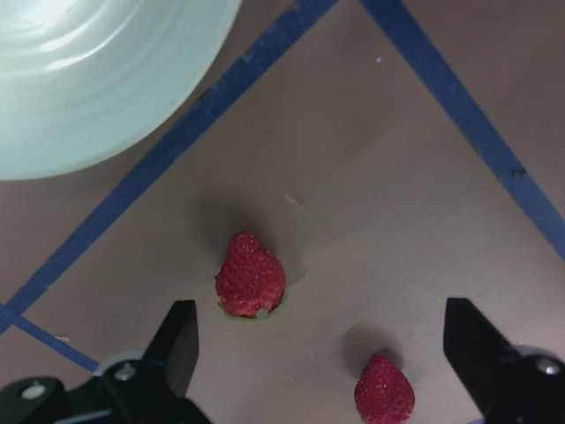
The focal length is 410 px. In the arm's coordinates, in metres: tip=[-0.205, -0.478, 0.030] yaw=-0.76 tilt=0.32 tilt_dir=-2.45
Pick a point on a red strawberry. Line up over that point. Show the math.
Red strawberry: at (250, 280)
Where the gripper would land: (318, 256)
Gap right in the image ≈ -0.028 m
Gap up in the image ≈ 0.004 m
Image right, in the arm's axes = (cos(yaw), sin(yaw)) = (cos(-0.76), sin(-0.76)) = (0.725, -0.689)
Image up, in the arm's axes = (-sin(yaw), cos(yaw)) = (0.689, 0.725)
Move = gap right × image right + gap up × image up = -0.028 × (0.725, -0.689) + 0.004 × (0.689, 0.725) = (-0.018, 0.022) m
Goal = tip + move = (-0.205, -0.478) + (-0.018, 0.022) = (-0.223, -0.456) m
Length of the move = √((-0.018)² + 0.022²) = 0.028 m
Lined up before moving (within 0.02 m)? 0.028 ≥ 0.02, so no
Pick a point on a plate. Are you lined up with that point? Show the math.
Plate: at (94, 72)
Where the gripper would land: (318, 256)
Gap right in the image ≈ -0.077 m
Gap up in the image ≈ 0.085 m
Image right, in the arm's axes = (cos(yaw), sin(yaw)) = (cos(-0.76), sin(-0.76)) = (0.725, -0.689)
Image up, in the arm's axes = (-sin(yaw), cos(yaw)) = (0.689, 0.725)
Move = gap right × image right + gap up × image up = -0.077 × (0.725, -0.689) + 0.085 × (0.689, 0.725) = (0.003, 0.115) m
Goal = tip + move = (-0.205, -0.478) + (0.003, 0.115) = (-0.202, -0.363) m
Length of the move = √(0.003² + 0.115²) = 0.115 m
Lined up (within 0.02 m)? 0.115 ≥ 0.02, so no
